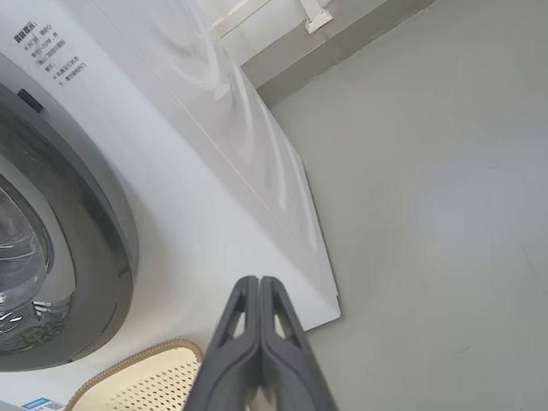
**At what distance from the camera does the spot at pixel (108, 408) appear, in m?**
0.575 m

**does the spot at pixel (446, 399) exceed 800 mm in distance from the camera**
nope

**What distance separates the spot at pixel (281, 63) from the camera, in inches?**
42.3 in

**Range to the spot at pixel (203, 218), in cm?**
39.2 cm

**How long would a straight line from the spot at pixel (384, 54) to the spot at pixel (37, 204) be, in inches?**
35.2 in

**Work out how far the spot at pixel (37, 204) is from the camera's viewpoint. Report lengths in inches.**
12.4 in

